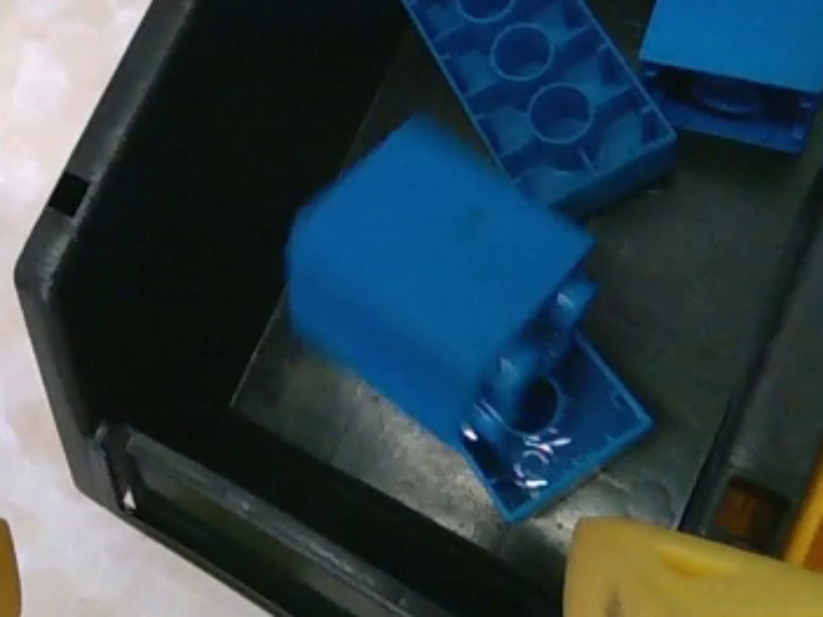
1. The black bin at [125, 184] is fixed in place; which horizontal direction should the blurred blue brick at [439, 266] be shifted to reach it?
left
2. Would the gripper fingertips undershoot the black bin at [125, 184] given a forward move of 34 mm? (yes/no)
Yes.
